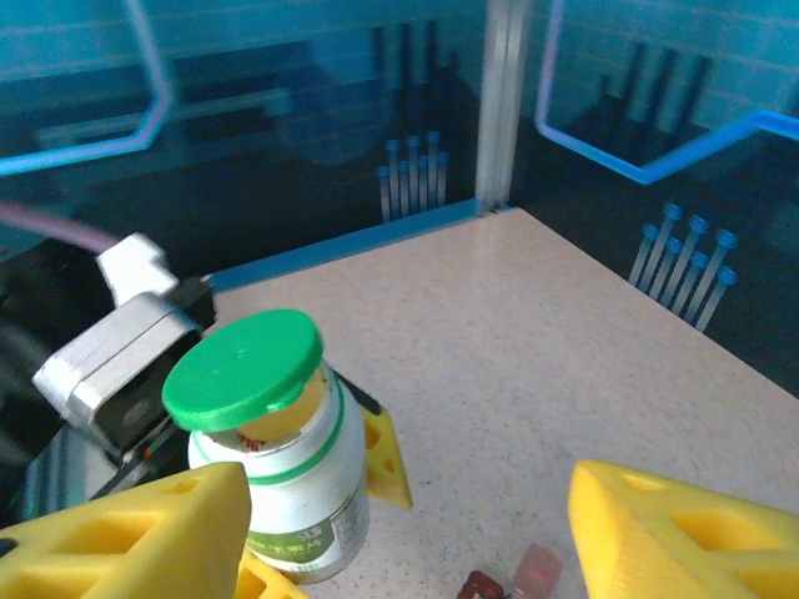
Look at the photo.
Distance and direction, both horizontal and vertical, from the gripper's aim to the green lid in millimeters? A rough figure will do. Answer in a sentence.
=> To line the gripper up with the green lid, it should move 36 millimeters to the left and 10 millimeters up.
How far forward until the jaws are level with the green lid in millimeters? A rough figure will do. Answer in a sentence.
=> Depth-wise, along the approach, the green lid lies in front of the fingers by 24 millimeters.
